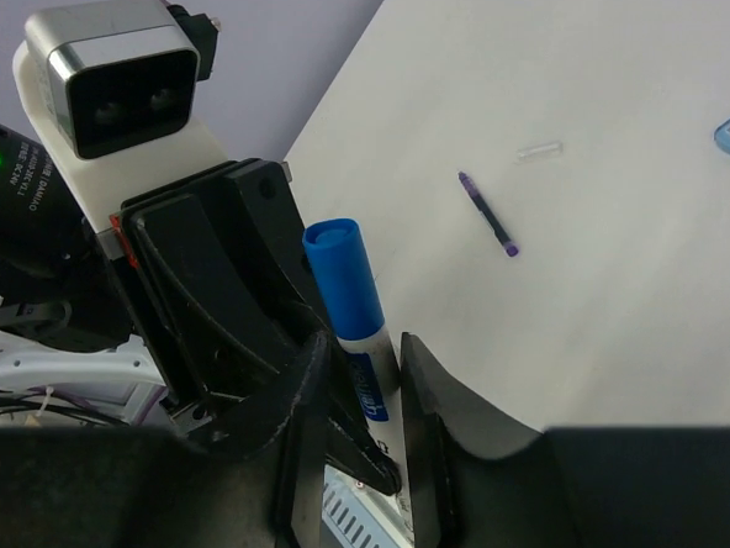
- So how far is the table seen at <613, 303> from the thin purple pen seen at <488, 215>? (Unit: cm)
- Somewhere around 13.9 cm.
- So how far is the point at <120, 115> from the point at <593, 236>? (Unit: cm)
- Somewhere around 35.4 cm.
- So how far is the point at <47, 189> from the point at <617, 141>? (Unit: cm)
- Somewhere around 41.1 cm.
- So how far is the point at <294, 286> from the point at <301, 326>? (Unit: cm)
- Somewhere around 1.7 cm.
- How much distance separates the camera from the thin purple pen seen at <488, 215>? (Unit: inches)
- The camera is 17.8 in from the thin purple pen seen at <488, 215>.
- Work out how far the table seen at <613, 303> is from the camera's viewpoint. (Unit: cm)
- Estimated at 36.2 cm.
